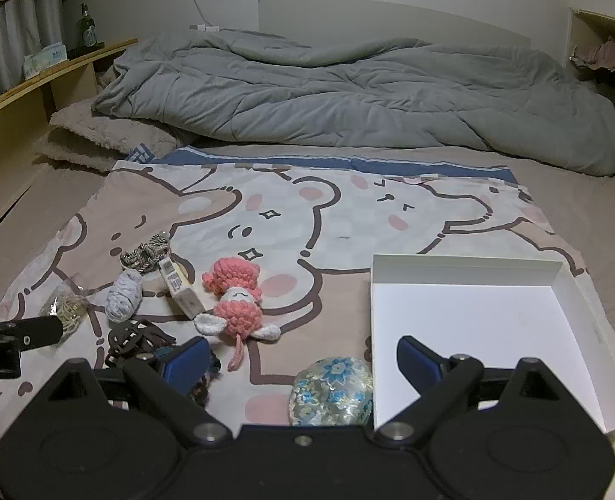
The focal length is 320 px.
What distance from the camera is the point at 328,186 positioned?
2.001 feet

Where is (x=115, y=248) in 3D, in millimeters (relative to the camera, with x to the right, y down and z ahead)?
(-341, -5, 496)

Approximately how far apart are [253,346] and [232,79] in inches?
30.96

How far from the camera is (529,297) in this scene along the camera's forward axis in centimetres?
39.2

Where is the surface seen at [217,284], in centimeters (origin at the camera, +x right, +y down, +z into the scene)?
(-11.9, 4.6, 41.0)

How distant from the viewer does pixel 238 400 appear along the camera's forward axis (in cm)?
30.3

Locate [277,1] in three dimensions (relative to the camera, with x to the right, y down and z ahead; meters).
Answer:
(-0.114, -0.985, 0.978)

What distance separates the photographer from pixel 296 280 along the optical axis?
0.438 metres

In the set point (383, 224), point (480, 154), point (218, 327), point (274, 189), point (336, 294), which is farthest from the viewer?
point (480, 154)

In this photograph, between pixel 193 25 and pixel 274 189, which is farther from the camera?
pixel 193 25

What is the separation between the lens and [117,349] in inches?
11.99

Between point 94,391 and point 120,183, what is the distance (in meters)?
0.692

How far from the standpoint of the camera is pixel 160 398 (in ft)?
0.209

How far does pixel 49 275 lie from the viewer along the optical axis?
431 mm

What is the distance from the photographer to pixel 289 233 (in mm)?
512

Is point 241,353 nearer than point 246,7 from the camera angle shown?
Yes

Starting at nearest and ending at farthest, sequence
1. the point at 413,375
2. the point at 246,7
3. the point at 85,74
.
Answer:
the point at 413,375, the point at 85,74, the point at 246,7

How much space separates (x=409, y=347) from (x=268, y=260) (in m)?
0.363

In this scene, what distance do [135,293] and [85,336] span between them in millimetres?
103

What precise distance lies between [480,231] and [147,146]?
788 millimetres

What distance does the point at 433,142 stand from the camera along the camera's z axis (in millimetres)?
790

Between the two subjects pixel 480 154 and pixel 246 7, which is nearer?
pixel 480 154

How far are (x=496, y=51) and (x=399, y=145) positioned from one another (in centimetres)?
64.9
